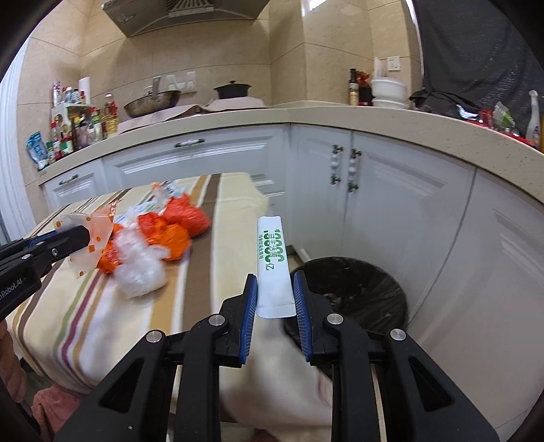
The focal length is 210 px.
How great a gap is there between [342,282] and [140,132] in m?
0.833

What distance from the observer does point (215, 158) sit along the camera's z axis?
2.504 feet

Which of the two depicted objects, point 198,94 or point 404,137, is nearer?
point 404,137

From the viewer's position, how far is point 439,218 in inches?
11.72

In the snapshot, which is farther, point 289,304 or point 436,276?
point 436,276

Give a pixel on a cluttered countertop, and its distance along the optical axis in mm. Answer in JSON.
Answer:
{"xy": [238, 119], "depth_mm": 704}

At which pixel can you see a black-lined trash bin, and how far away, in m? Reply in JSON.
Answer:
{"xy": [360, 289], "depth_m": 0.472}

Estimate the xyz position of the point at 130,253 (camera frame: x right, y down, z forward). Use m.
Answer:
(-0.148, 0.025, 0.175)

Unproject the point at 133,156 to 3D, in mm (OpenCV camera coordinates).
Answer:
(-547, -279, 633)

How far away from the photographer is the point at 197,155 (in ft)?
2.400

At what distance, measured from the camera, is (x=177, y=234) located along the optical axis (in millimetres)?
212

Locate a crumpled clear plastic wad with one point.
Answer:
(139, 272)

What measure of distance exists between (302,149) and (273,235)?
2.254ft

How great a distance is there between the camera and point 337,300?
1.655 ft

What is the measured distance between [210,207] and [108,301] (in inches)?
8.84

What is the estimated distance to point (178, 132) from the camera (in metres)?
0.652

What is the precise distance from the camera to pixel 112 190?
65.5cm

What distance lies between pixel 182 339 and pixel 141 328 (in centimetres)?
11.1

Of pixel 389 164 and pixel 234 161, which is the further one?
pixel 234 161

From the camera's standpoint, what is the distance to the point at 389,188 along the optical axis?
41.0 cm
